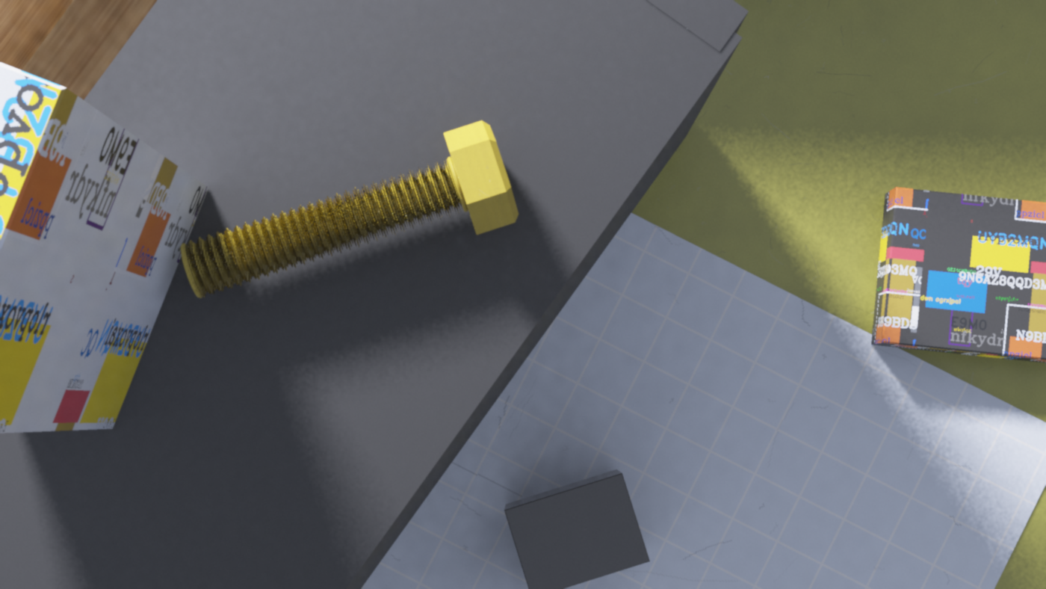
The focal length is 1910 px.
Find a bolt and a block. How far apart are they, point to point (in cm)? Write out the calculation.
Bolt: at (350, 220), depth ~ 63.3 cm
Block: at (576, 532), depth ~ 83.0 cm
Offset in the image plane ~ 15.1 cm
Depth offset = 83.0 - 63.3 = 19.7 cm
Straight-line distance = sqrt(offset in the image plane**2 + depth offset**2) = sqrt(15.1**2 + 19.7**2) = 24.8 cm
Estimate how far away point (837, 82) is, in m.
0.896
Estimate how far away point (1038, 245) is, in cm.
86.2
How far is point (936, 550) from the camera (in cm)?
88.2
